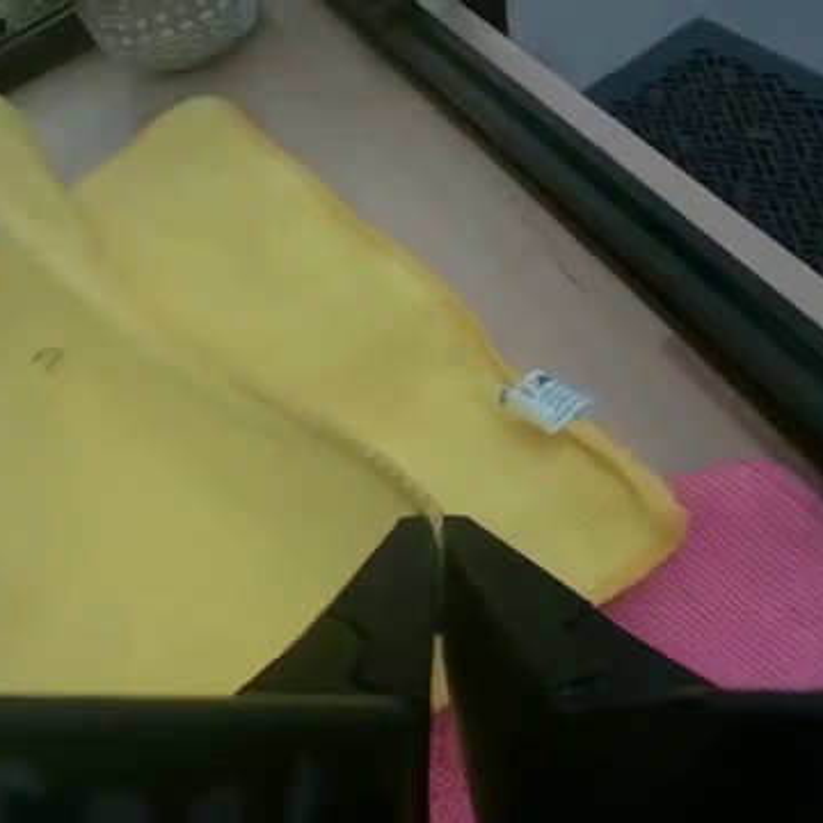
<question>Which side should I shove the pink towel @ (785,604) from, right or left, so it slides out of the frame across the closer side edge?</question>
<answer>Left</answer>
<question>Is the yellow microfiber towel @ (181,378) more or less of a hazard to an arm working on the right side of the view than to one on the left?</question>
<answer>Less</answer>
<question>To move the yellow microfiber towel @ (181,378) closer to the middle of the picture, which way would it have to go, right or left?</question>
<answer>Right</answer>
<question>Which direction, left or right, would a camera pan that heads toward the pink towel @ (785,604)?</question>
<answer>Right</answer>
